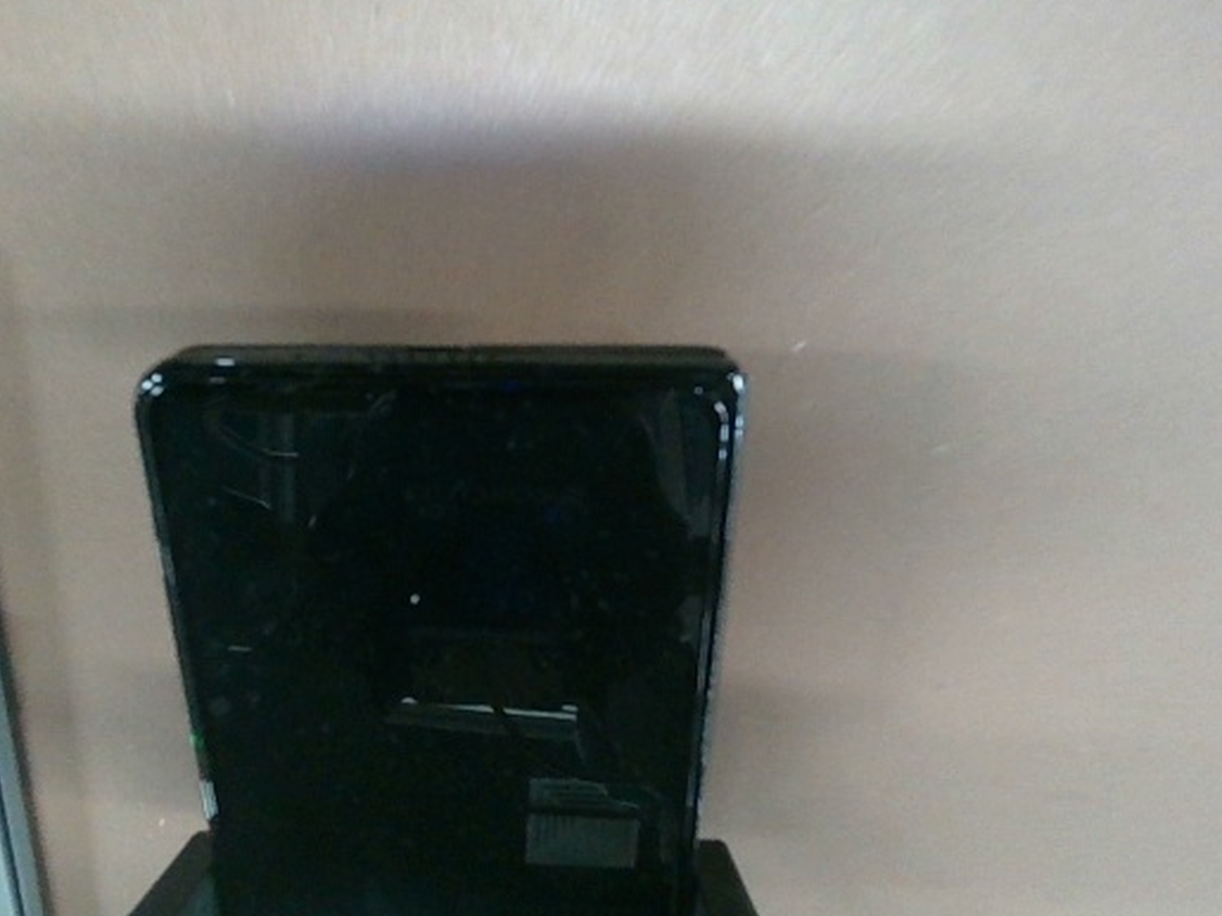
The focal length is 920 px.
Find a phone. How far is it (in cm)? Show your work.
Pixel: (444, 556)
Endpoints: (193, 724), (705, 724)
Size in the image = 705 - 193 = 512 px
Actual size ≈ 7.0 cm
Depth = focal length * actual size / size in the image = 920 * 7.0 / 512 = 12.6 cm
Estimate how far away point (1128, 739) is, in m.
0.160
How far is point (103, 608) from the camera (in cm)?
16.6
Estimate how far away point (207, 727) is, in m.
0.126
